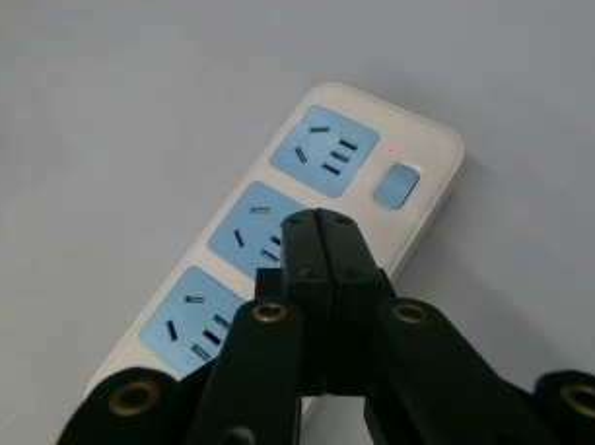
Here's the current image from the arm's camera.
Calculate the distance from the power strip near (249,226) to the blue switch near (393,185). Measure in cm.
5.7

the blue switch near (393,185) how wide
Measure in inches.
0.5

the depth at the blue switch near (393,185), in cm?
15.8

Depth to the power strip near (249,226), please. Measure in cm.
16.4

